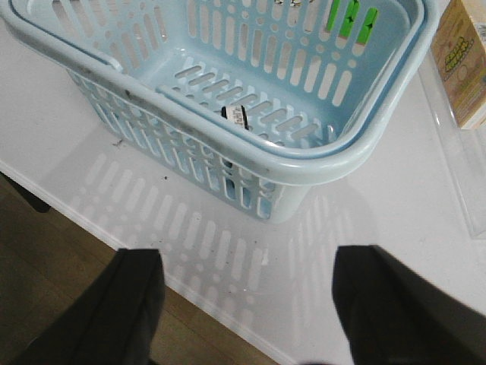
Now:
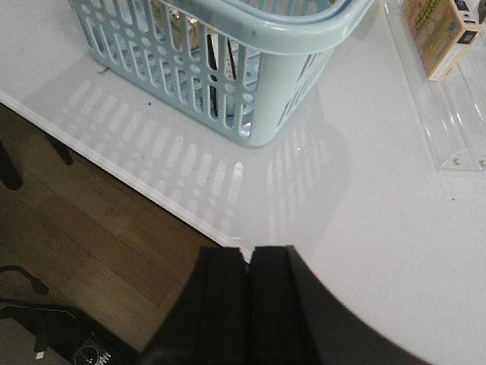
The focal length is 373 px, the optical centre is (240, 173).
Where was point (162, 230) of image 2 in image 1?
hidden
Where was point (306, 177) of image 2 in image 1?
[330, 254]
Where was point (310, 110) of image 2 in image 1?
hidden
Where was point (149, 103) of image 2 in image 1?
[166, 177]
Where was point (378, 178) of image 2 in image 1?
[408, 251]
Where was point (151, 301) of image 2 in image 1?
[179, 321]
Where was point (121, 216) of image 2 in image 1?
hidden
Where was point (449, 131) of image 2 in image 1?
[484, 189]
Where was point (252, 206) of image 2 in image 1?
[274, 291]
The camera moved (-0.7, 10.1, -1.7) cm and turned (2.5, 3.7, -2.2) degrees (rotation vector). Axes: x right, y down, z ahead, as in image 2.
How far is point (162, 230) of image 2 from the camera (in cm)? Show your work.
Match in image 1: hidden, so can't triangulate
Depth by eye ≈ 116.4 cm
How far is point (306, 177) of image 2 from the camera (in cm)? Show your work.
Match in image 1: (330, 254)
Lens distortion: small
Without the rotation = (330, 254) rotated by (-2.5, -3.7, 2.2) degrees = (302, 273)
Parallax in y = 273 - 177 = 96 px
Pixels from centre = 273 - 173 = 100 px
Depth = (focal length * move down - pixels from centre * move ahead) / parallax = (373 * 10.1 - 100 * (-1.7)) / 96 = (3767.3 - (-170)) / 96 = 3937.3 / 96 = 41.0 cm
